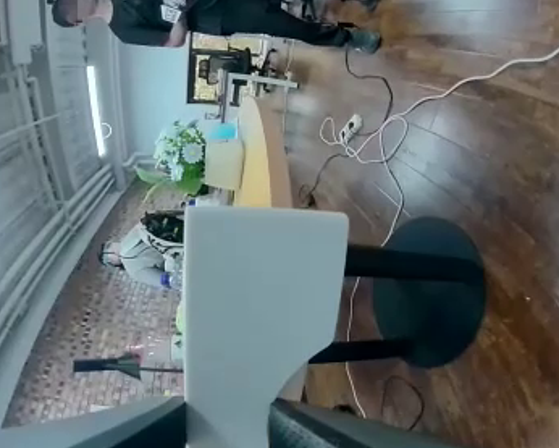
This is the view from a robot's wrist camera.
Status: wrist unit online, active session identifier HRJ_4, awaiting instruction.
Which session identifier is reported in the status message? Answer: HRJ_4
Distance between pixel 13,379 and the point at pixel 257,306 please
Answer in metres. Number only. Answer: 2.47
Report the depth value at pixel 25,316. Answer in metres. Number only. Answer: 1.37
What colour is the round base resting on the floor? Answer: The round base is black or very dark in colour.
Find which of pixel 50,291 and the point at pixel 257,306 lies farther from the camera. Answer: pixel 50,291
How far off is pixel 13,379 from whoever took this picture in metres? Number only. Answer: 0.94
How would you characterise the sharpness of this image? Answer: The image is somewhat soft, with limited fine detail in the background.
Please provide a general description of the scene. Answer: The photo is turned on its side and shows an indoor room with a wooden floor, a brick-patterned wall and pipes along the ceiling. A pale, flat object fills the centre of the foreground, with a table, flowers and a dark round base beyond it. Two people are visible, and cables run across the floor.
